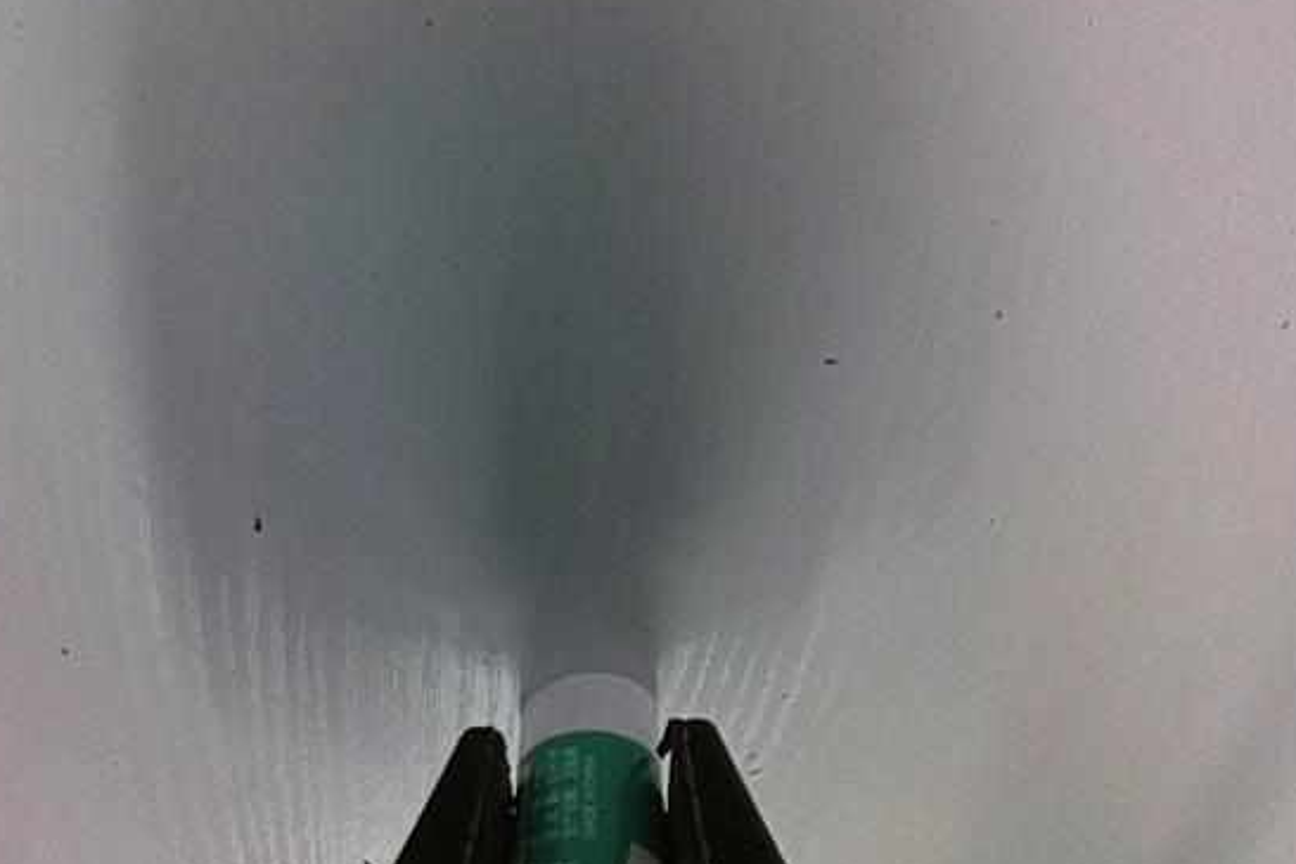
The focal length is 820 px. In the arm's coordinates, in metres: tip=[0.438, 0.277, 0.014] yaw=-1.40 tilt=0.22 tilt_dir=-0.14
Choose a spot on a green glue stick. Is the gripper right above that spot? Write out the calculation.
Green glue stick: pixel (584, 806)
Where the gripper would land: (589, 764)
Error right in the picture ≈ -0.002 m
Error up in the picture ≈ 0.005 m, ignoring height (the point only appears below the landing spot because of the viewpoint)
Picture right, in the arm's axes = (cos(yaw), sin(yaw)) = (cos(-1.40), sin(-1.40)) = (0.170, -0.985)
Picture up, in the arm's axes = (-sin(yaw), cos(yaw)) = (0.985, 0.170)
Move = error right * picture right + error up * picture up = -0.002 * (0.170, -0.985) + 0.005 * (0.985, 0.170) = (0.005, 0.003) m
New position = tip + move = (0.438, 0.277) + (0.005, 0.003) = (0.443, 0.280) m
Distance to move = sqrt(0.005^2 + 0.003^2) = 0.006 m
Lined up (within 0.02 m)? 0.006 < 0.02, so yes
